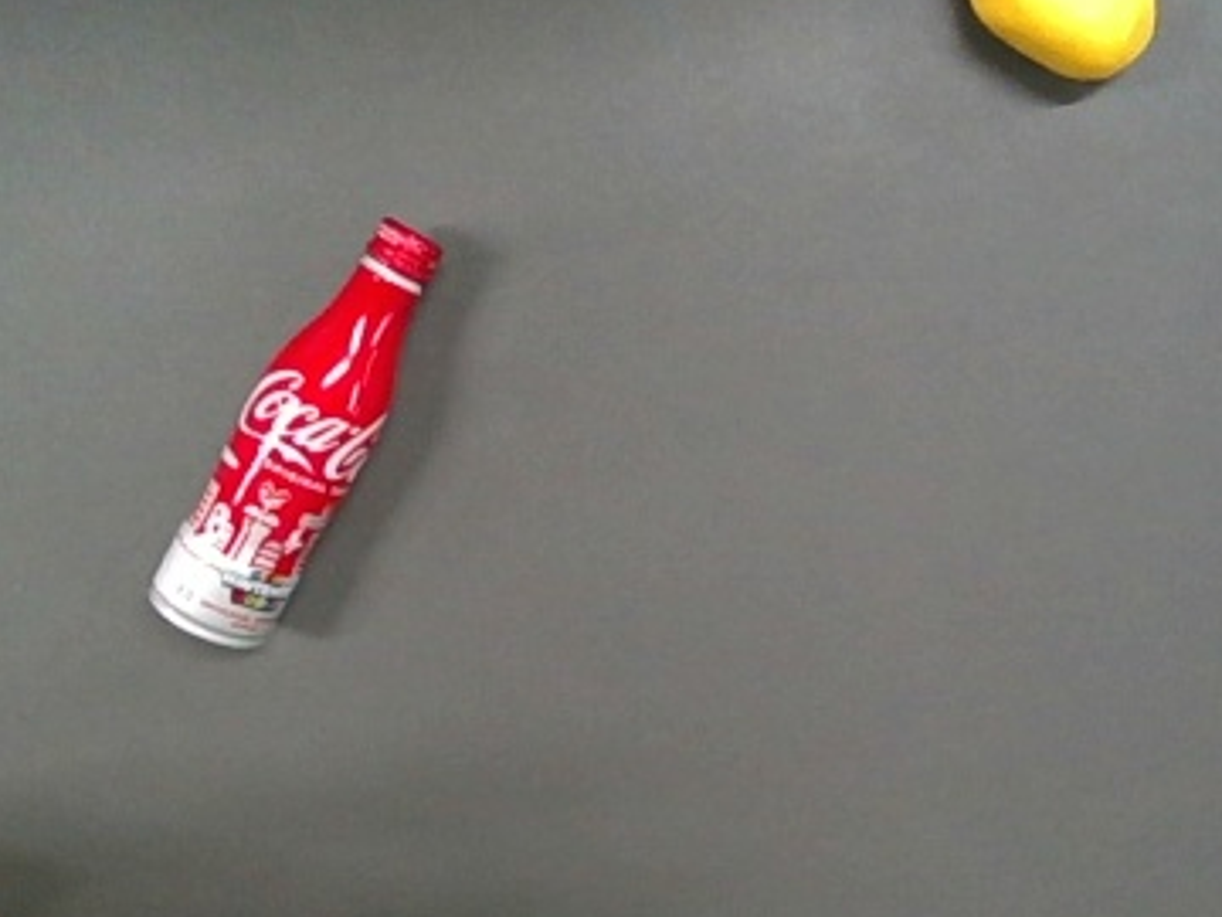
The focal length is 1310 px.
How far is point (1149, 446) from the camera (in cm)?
58.6
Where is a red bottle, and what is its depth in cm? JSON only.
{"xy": [313, 416], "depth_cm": 53.4}
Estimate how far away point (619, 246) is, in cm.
56.4
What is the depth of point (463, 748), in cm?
60.1
